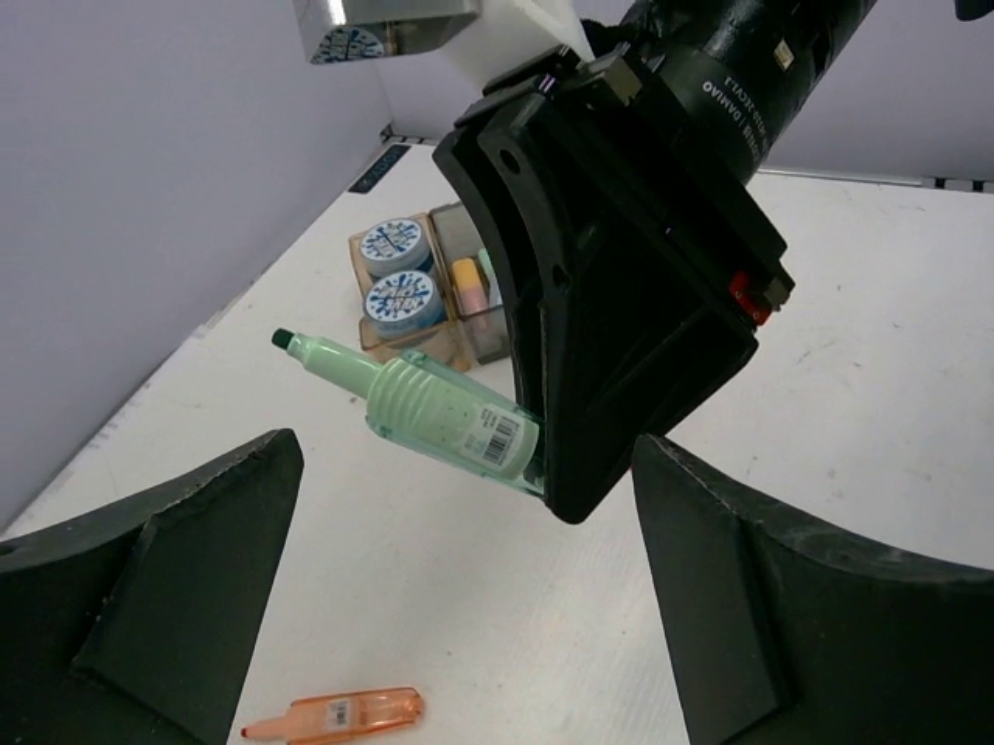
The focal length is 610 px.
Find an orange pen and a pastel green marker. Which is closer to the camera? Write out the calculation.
Orange pen: pixel (322, 720), depth ≈ 36.6 cm
Pastel green marker: pixel (426, 407), depth ≈ 16.9 cm
Comparison: 16.9 < 36.6
Closer to the camera: pastel green marker
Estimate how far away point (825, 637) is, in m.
0.07
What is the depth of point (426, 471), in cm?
47.9
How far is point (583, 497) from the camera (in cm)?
19.1
